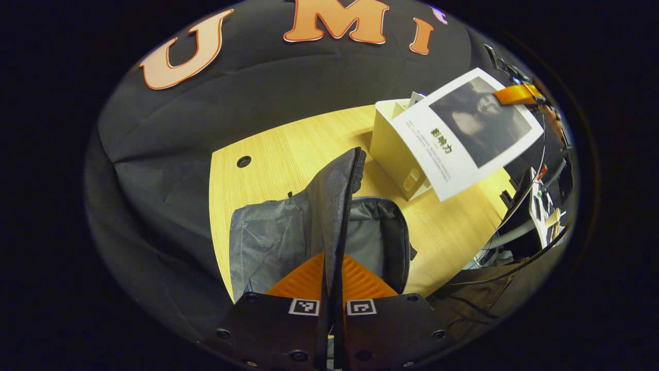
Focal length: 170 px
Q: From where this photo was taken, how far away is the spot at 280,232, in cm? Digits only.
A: 34.3
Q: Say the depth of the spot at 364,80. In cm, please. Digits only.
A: 52.1
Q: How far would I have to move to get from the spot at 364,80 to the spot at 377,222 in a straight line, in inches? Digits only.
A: 24.0
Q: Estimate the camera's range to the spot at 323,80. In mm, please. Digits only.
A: 470
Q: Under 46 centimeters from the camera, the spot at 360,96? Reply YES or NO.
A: NO
